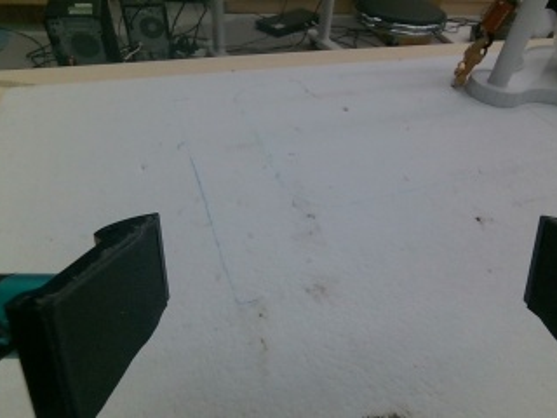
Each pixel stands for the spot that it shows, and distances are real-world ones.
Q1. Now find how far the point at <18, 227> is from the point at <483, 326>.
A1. about 263 mm

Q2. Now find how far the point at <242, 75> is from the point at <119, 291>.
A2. about 342 mm

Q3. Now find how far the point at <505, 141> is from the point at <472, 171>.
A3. about 65 mm

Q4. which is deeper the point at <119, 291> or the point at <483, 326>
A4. the point at <483, 326>

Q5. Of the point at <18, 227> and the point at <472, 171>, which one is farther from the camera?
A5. the point at <472, 171>

